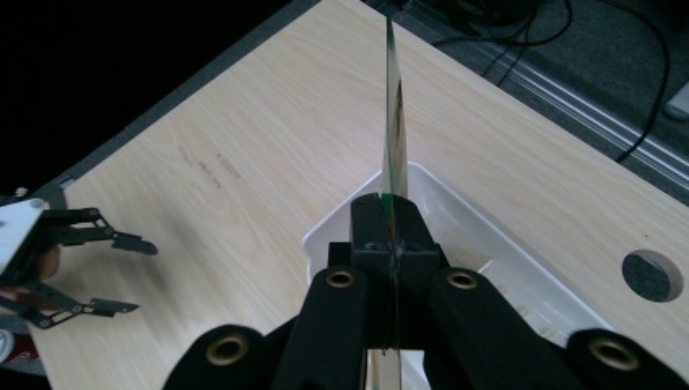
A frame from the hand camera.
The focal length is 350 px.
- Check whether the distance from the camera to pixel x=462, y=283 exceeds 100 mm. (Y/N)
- N
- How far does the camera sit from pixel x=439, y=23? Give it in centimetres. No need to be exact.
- 144 cm
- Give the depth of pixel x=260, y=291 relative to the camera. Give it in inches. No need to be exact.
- 15 in
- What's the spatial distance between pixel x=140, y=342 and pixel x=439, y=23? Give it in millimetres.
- 1496 mm
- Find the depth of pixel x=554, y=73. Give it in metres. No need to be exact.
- 1.28 m
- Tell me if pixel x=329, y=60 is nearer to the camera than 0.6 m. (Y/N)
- Y
